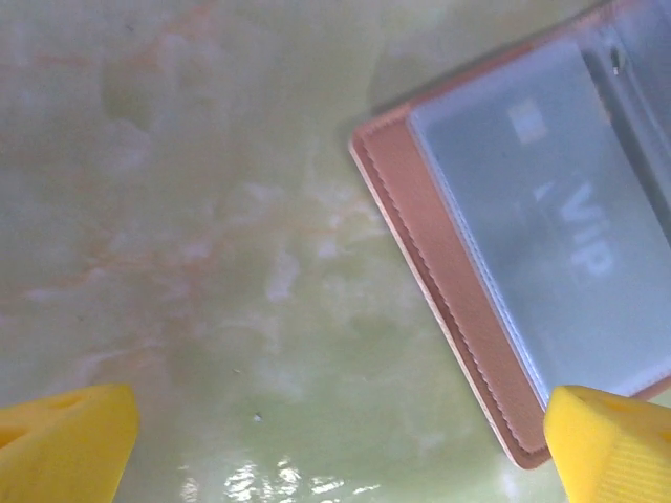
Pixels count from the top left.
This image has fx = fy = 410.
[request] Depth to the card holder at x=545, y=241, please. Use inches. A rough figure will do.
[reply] 5
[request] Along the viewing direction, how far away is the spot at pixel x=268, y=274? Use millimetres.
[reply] 114
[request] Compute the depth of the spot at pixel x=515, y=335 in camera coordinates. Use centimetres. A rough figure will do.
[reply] 12
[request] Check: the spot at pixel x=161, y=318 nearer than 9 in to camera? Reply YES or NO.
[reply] YES
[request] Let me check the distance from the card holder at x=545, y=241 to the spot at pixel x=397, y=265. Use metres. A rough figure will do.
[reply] 0.04
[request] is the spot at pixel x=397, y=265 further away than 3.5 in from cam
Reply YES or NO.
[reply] YES
